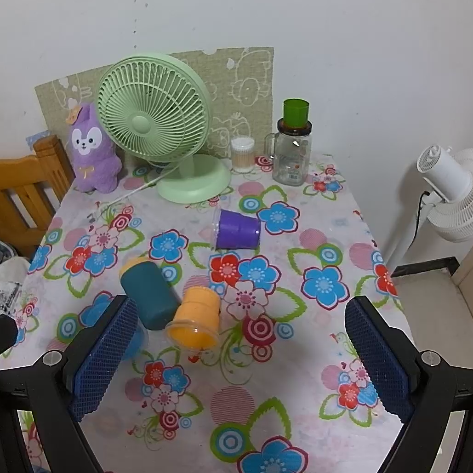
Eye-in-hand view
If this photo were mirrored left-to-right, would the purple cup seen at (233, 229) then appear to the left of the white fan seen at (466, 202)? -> No
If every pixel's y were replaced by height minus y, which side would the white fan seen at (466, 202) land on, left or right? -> Right
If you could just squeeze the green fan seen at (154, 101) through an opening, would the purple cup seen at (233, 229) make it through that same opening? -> Yes
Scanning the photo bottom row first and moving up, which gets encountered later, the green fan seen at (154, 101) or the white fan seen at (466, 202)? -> The green fan
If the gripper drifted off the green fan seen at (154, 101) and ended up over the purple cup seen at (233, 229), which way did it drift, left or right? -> Right
